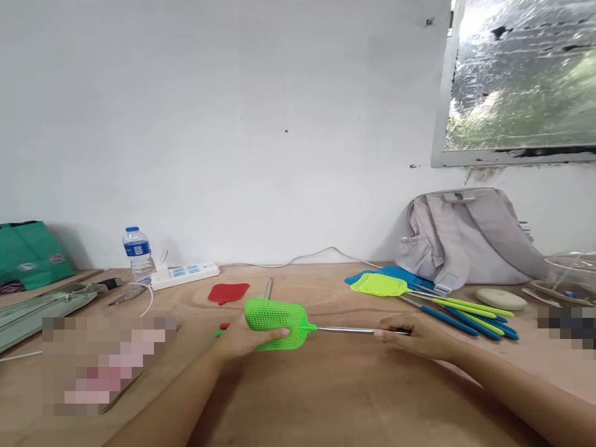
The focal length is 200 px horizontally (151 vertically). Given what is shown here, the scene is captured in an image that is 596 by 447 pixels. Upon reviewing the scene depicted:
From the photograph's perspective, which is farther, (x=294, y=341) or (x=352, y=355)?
(x=352, y=355)

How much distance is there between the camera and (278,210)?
674mm

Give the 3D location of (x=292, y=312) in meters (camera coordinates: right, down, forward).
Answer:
(-0.010, 0.188, 0.313)

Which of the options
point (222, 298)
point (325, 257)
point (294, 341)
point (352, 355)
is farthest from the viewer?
point (325, 257)

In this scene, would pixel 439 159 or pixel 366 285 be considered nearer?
pixel 366 285

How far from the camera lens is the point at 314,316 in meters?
0.438

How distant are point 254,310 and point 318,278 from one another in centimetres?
33.6

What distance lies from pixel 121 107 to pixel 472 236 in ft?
3.848

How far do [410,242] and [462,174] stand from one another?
37.7cm

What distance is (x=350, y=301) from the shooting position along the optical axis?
490 mm

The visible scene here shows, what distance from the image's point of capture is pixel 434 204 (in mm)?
678

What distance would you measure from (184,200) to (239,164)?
0.248m

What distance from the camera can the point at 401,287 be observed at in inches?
20.90

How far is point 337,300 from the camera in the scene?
0.497 meters

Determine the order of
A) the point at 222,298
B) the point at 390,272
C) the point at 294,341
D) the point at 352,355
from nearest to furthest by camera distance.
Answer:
1. the point at 294,341
2. the point at 352,355
3. the point at 222,298
4. the point at 390,272

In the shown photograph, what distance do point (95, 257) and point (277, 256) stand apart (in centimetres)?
70.8

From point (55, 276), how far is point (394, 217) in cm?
121.0

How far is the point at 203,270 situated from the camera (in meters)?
0.629

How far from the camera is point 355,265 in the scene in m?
0.705

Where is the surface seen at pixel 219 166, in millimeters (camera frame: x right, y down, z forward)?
(-251, -241, 613)

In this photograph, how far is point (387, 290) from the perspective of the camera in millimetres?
527

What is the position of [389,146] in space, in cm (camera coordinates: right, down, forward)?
(29.2, -32.9, 67.7)
